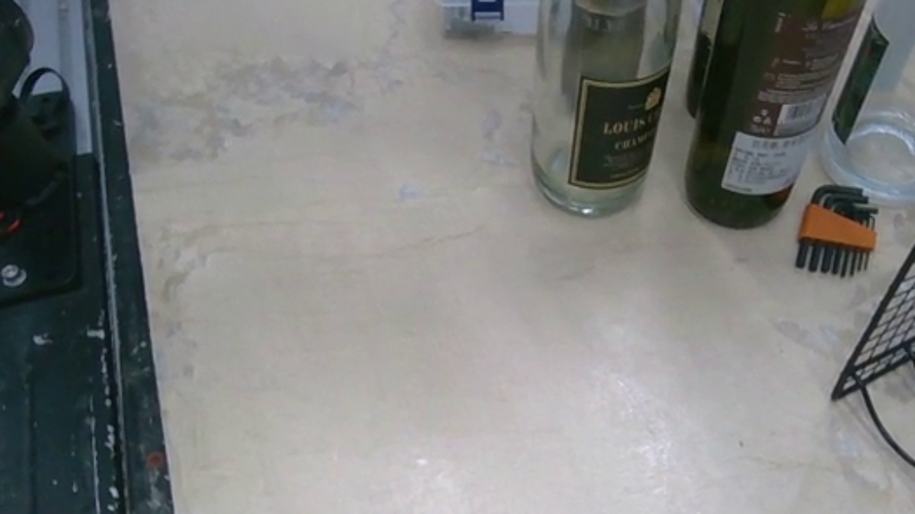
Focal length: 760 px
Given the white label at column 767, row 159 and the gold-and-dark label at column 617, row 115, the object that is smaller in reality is the white label.
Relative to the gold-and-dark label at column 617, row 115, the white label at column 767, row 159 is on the right in the image.
